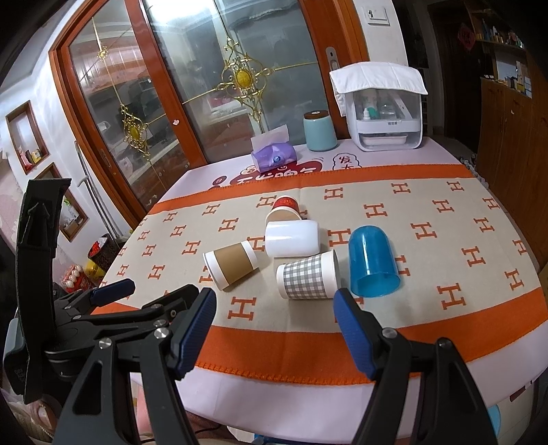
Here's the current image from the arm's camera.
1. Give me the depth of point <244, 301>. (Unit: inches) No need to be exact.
13 in.
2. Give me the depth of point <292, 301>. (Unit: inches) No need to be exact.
12 in.
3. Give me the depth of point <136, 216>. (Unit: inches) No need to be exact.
51 in.
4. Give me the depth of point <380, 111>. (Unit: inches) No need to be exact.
20 in.
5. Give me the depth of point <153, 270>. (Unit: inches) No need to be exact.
18 in.
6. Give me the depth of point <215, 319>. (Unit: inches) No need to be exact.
13 in.
